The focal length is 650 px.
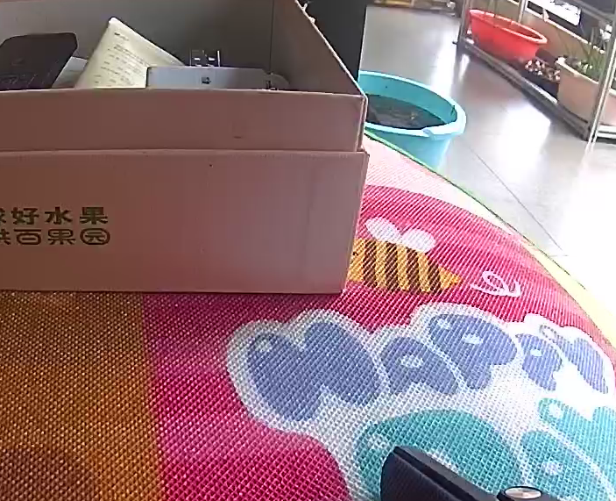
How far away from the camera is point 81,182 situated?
17.7cm

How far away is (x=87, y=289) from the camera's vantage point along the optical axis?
0.196 meters

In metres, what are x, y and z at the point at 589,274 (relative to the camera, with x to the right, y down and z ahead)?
(0.614, 0.041, 1.323)

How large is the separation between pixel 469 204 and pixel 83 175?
19.1 centimetres

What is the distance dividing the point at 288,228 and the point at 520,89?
230.8 cm

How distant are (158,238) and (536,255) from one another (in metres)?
0.181

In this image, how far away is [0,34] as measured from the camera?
0.319 meters

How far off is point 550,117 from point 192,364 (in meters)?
2.143

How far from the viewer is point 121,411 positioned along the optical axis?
6.39 inches

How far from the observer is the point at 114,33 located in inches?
11.02

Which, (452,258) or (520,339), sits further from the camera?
(452,258)

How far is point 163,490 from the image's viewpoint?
0.144 meters

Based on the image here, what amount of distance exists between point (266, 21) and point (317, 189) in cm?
18.8

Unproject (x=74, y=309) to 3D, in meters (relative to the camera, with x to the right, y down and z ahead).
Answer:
(-0.071, 0.018, 0.192)

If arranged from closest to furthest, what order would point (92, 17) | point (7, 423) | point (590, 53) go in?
point (7, 423)
point (92, 17)
point (590, 53)

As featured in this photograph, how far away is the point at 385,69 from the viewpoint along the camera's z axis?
220.8 centimetres

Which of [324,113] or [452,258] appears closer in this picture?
[324,113]

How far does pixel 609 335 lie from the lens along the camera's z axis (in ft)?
0.810

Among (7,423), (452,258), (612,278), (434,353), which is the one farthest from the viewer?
(612,278)

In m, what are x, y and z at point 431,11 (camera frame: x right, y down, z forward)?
(0.653, -1.175, 3.079)

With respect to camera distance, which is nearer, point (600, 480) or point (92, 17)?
point (600, 480)

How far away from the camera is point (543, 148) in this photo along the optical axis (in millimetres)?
1844

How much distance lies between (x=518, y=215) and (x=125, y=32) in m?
1.325
